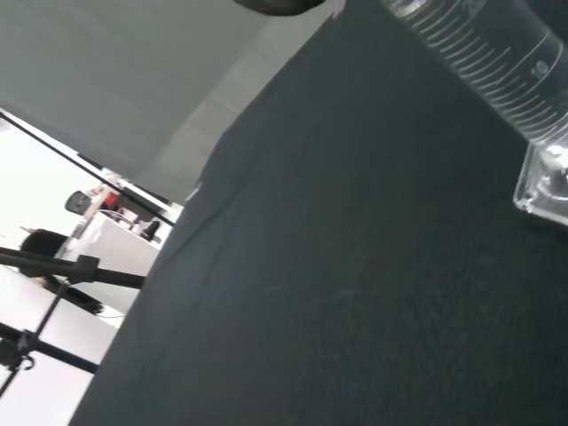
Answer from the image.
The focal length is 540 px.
**Is pixel (x=471, y=81) further away from the camera than pixel (x=367, y=38)?**
No

**Please determine whether pixel (x=356, y=164) is closer to the camera than the cylinder @ (x=497, y=71).**
No

**How far from the camera would you say pixel (x=351, y=293) is? Measure in cm. A rough figure will do.**
26 cm

